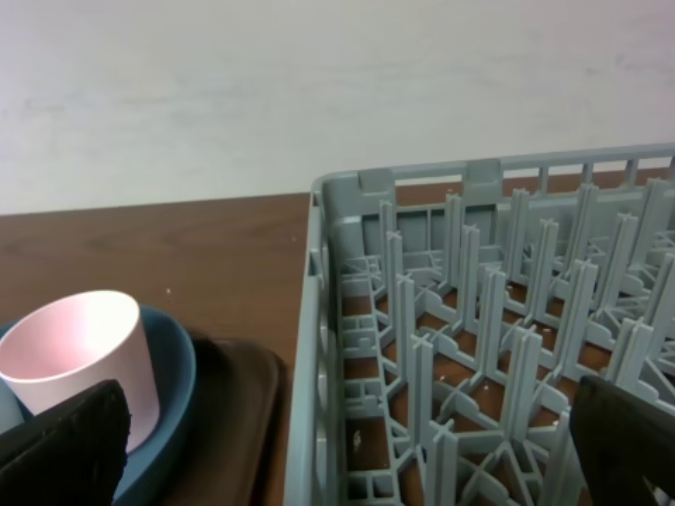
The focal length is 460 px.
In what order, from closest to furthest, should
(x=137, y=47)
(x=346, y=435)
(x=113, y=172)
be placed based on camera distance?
(x=346, y=435)
(x=137, y=47)
(x=113, y=172)

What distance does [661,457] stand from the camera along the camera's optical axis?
0.070 metres

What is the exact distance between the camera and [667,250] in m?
0.391

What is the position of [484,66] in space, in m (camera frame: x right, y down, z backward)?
(0.172, -0.218, -0.531)

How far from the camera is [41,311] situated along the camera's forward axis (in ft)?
0.896

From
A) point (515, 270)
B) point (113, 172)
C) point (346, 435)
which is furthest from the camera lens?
point (113, 172)

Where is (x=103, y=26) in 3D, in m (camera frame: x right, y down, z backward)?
(-0.270, -0.262, -0.522)

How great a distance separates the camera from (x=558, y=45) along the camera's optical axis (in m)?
0.519

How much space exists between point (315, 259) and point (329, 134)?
1.085 ft

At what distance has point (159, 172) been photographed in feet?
1.986

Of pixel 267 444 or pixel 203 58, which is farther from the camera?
pixel 203 58

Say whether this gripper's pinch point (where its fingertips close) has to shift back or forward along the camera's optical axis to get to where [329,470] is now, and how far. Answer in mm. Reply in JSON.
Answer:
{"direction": "forward", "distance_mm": 99}

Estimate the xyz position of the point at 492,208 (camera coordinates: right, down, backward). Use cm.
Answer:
(14.0, -4.0, -40.9)

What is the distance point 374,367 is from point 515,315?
4.97 inches

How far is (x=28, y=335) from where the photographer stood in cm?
26.5

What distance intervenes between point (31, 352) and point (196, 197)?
38.4 cm

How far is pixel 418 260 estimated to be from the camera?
42.1 centimetres

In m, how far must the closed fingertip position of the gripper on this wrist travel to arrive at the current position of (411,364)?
0.140

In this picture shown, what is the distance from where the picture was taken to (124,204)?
630 mm

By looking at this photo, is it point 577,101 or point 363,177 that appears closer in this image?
point 363,177

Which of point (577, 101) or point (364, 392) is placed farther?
point (577, 101)

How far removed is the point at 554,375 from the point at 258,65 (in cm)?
45.3

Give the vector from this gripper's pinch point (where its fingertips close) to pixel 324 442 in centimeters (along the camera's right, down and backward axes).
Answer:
(-0.6, 4.3, -9.2)

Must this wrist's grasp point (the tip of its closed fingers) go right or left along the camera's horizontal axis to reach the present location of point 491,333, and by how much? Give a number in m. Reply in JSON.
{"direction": "right", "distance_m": 0.097}

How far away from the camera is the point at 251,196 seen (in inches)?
24.40

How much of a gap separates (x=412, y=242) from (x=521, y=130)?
10.01 inches

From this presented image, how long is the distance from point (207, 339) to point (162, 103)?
0.342 meters
